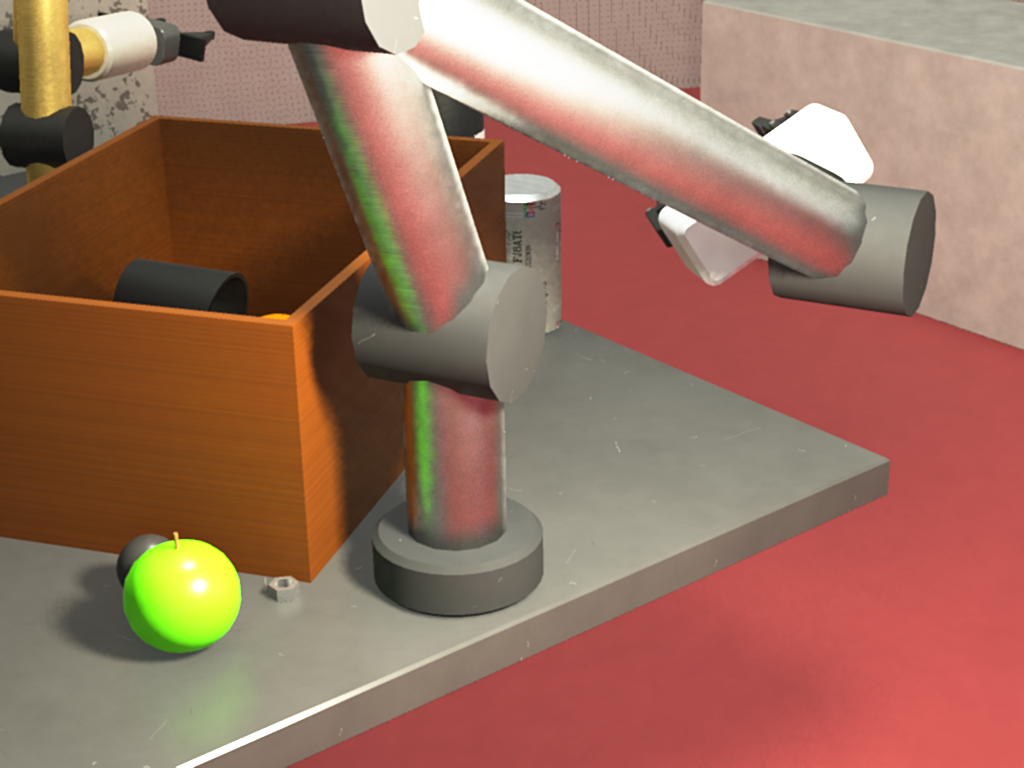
**camera to the nut near 284,589 distance pls**
around 1.080m

**What's the depth of the spot at 746,762 in this frame?**
around 2.030m

**Find the distance between the spot at 338,181 and the camera.**
around 1.433m

**the spot at 728,573 or the spot at 183,472 nearer to camera**
the spot at 183,472

**Need depth of the spot at 741,140 from the camera.**
around 1.024m

**Tell me how far into the scene the spot at 139,467 sits, measured from the camera.**
around 1.109m

